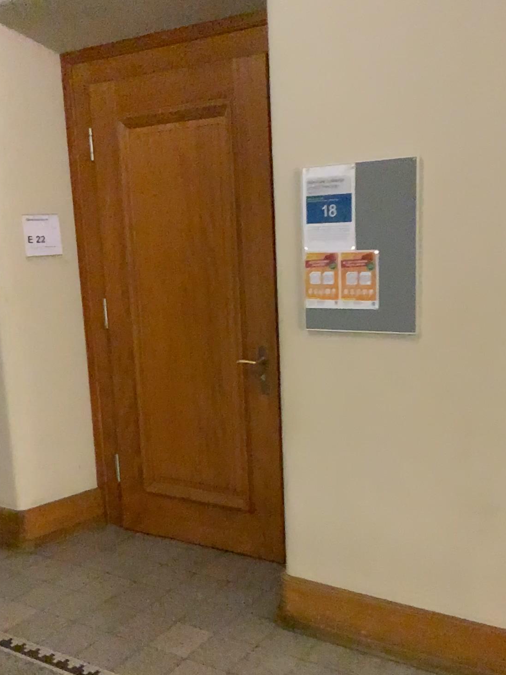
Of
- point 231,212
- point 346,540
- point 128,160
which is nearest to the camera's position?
point 346,540

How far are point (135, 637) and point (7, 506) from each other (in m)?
1.30

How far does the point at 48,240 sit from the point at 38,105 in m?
0.67

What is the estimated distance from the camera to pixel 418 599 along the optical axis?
267 cm

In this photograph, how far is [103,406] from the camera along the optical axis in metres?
4.04

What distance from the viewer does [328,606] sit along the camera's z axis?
2853 mm

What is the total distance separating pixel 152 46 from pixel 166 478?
2157 millimetres

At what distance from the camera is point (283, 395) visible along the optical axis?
285 centimetres

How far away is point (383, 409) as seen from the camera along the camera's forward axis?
264 centimetres

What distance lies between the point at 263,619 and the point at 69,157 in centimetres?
253

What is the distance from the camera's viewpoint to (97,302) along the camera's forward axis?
3959 mm

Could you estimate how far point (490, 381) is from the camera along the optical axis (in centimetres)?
241

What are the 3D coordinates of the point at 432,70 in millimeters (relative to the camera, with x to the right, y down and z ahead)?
(576, -856, 2375)

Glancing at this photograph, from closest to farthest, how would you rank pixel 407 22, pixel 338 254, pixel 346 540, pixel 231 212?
pixel 407 22, pixel 338 254, pixel 346 540, pixel 231 212

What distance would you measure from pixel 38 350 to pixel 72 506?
89 cm

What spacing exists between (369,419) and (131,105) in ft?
6.64

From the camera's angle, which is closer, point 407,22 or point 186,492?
point 407,22

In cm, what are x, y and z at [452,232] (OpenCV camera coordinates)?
(66, -34, 242)

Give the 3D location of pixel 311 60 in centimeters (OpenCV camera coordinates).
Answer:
(20, -97, 260)

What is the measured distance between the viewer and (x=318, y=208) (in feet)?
8.69

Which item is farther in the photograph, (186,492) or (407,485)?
(186,492)

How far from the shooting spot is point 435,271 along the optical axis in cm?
247

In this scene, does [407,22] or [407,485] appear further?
[407,485]
